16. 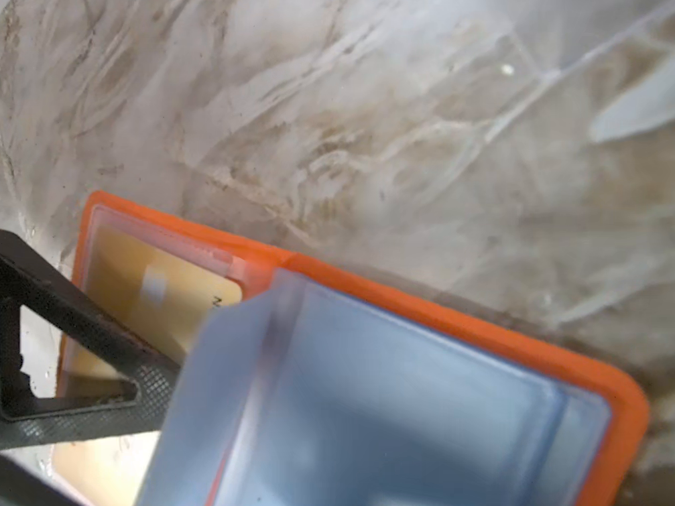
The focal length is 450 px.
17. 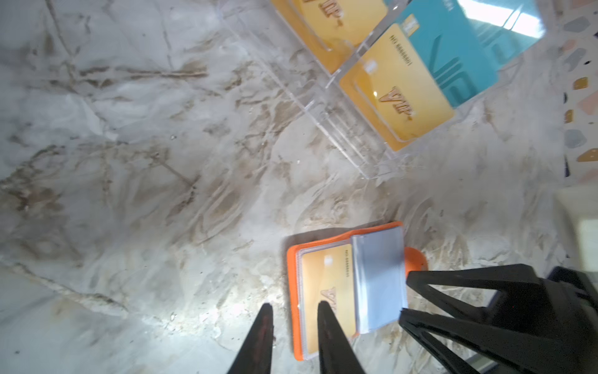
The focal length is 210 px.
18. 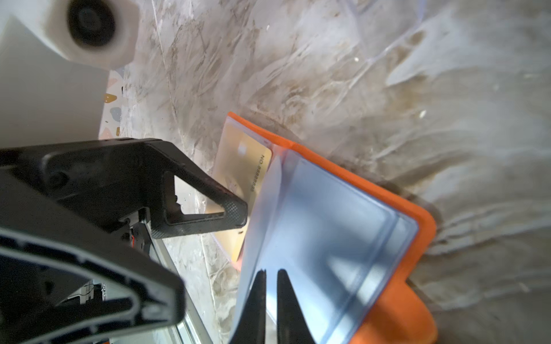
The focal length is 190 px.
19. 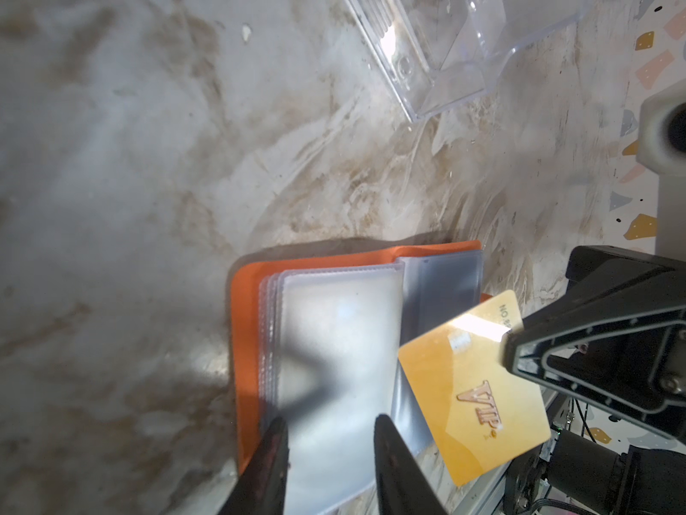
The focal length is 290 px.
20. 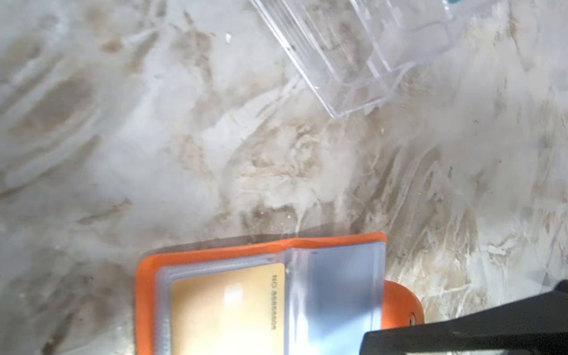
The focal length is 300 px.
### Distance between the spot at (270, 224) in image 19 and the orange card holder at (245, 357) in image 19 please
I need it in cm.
4.0

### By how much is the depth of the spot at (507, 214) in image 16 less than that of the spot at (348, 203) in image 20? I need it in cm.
8.5

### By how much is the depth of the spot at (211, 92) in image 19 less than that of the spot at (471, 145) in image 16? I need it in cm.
3.0

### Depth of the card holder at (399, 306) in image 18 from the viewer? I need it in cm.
8.0

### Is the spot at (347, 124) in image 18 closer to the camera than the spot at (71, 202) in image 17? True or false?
True

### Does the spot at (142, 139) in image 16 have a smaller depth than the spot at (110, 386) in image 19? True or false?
False

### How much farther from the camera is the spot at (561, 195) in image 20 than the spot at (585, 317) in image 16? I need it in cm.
37.9

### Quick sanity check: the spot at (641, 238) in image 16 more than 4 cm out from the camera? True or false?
True

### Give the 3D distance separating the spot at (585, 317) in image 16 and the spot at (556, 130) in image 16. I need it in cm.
3.3

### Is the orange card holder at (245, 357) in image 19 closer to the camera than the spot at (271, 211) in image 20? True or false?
True

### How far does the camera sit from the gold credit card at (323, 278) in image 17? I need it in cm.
19.3

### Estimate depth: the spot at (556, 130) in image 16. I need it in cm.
10.1

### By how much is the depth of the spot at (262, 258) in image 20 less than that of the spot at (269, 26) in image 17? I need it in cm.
4.7

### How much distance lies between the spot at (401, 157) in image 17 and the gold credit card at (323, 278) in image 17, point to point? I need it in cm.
16.1

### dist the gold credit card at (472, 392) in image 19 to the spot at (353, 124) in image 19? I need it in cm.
11.9

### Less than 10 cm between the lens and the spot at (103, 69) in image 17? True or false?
False

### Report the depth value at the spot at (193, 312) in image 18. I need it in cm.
22.0

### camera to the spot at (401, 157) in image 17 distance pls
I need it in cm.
24.8

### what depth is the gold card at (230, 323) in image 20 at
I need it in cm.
12.5

